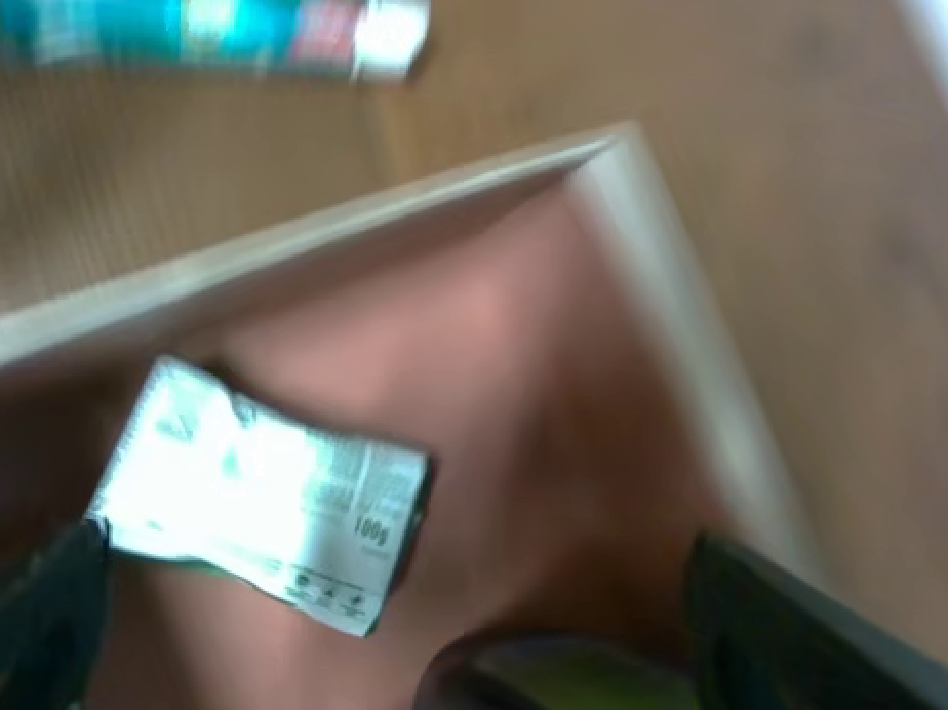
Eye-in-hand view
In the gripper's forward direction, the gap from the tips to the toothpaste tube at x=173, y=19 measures 6.8 inches.
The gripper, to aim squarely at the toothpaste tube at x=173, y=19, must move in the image up.
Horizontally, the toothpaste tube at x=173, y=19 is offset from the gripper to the left.
